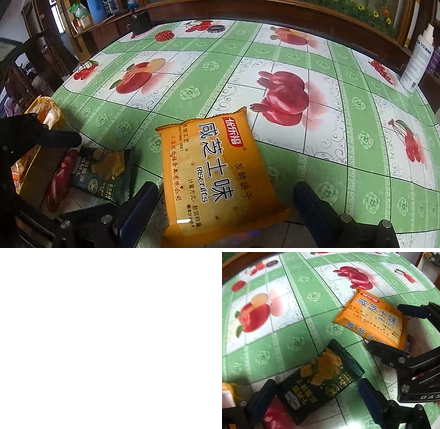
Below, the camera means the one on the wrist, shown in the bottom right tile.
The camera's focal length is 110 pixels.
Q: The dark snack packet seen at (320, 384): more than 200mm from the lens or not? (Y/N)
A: N
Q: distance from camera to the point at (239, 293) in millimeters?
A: 174mm from the camera.
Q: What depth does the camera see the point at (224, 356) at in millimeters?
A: It's 113mm away.
